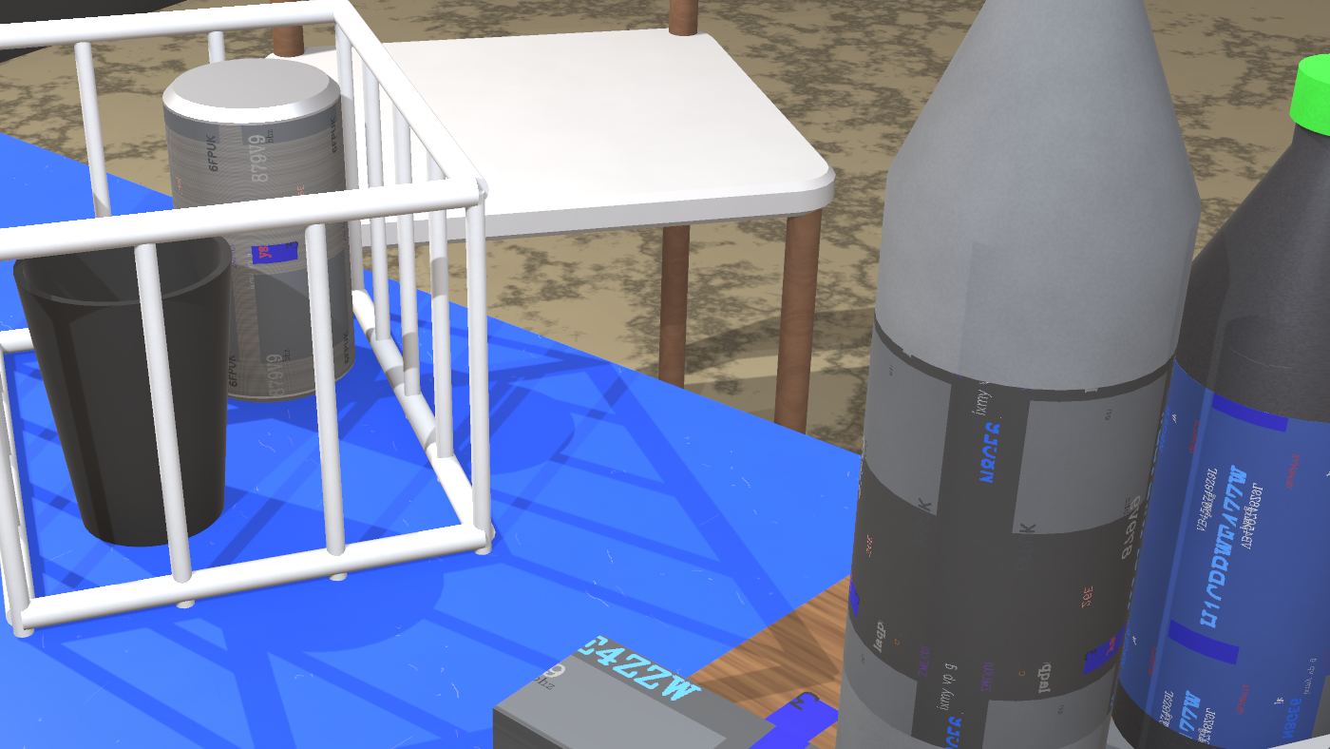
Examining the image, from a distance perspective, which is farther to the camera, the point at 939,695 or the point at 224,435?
the point at 224,435

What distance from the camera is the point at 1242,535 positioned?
1.642 feet

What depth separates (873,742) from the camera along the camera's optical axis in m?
0.505

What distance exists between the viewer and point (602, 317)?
7.477 ft

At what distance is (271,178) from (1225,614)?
1.221ft

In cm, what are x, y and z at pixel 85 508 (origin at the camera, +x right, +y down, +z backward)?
(-19.9, 4.6, -63.4)

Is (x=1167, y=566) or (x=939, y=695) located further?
(x=1167, y=566)

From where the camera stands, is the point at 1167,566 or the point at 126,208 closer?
the point at 1167,566

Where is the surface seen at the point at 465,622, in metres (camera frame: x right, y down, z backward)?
(-0.065, 0.081, -0.601)

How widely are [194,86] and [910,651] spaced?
0.366 m

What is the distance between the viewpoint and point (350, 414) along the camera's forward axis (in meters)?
0.720

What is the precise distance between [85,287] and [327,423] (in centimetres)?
11.3

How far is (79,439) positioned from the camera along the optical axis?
0.613 m

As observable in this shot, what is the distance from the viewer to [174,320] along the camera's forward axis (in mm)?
592

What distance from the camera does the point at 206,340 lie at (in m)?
0.607

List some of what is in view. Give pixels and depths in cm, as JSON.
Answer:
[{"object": "cup", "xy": [116, 383], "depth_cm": 59.6}]

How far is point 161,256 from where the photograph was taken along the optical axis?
643 millimetres

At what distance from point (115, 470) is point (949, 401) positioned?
12.06 inches
